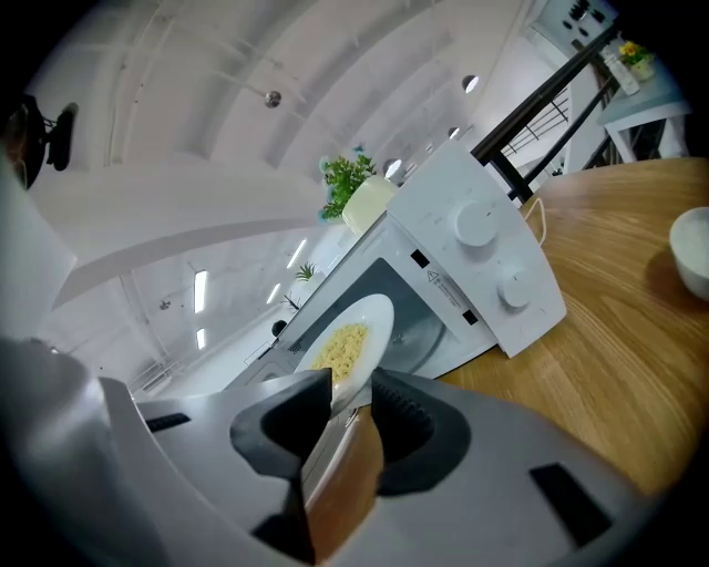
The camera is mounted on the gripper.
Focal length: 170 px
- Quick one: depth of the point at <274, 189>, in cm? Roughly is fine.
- I'd say 213 centimetres.
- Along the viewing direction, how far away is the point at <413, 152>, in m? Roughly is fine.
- 3.75 metres, roughly.
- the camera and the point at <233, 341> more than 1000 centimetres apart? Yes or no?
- No
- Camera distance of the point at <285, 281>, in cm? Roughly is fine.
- I'd say 511 centimetres.
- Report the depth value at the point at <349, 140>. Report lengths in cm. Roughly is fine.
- It's roughly 326 centimetres from the lens.
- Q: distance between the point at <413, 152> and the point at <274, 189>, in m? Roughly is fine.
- Best guess: 3.98 metres.
